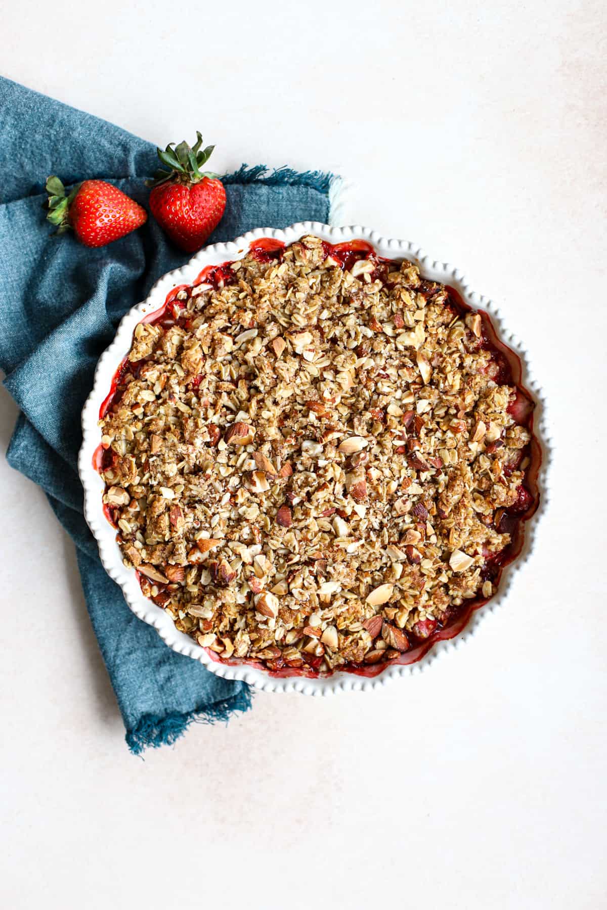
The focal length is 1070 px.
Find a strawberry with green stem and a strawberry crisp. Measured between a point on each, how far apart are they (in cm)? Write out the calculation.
Strawberry with green stem: at (186, 195), depth ≈ 63.2 cm
Strawberry crisp: at (316, 459), depth ≈ 60.5 cm
Offset across the image ≈ 17.3 cm
Depth offset = 63.2 - 60.5 = 2.7 cm
Total distance = √(offset across the image² + depth offset²) = √(17.3² + 2.7²) = 17.5 cm
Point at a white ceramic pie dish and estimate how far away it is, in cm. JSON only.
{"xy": [96, 480], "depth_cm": 60.5}
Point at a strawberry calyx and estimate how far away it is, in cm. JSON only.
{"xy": [183, 163], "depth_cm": 63.2}
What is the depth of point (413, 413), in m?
0.613
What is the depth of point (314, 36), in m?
0.696
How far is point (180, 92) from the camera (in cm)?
69.5
